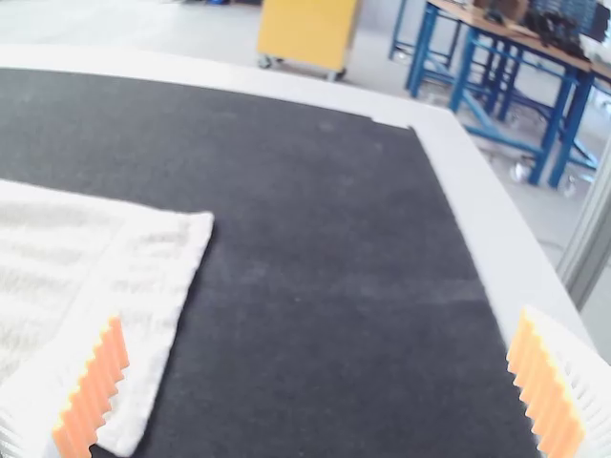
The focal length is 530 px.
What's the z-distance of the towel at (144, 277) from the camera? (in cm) 40.8
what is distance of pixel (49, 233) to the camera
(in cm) 42.4
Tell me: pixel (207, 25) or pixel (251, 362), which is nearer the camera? pixel (251, 362)
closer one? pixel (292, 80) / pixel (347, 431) pixel (347, 431)
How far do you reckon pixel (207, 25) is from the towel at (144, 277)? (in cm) 559.3
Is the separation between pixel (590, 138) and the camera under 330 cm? no
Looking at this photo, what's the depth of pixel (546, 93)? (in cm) 503.8
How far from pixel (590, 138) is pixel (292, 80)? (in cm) 422.4
